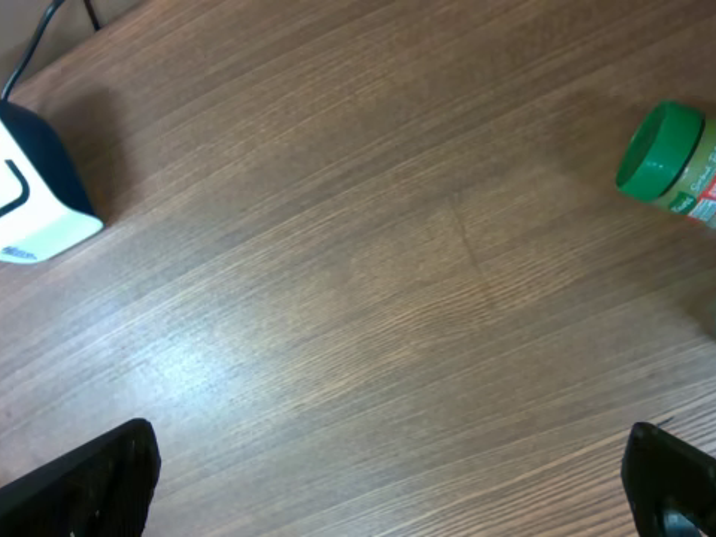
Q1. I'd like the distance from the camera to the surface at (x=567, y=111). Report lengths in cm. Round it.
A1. 36 centimetres

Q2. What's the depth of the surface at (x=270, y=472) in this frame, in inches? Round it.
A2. 17 inches

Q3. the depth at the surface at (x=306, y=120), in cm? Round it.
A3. 41 centimetres

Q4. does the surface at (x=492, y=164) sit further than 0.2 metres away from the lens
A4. yes

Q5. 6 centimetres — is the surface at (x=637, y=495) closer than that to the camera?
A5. no

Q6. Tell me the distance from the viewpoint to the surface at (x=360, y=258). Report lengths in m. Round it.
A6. 0.40 metres

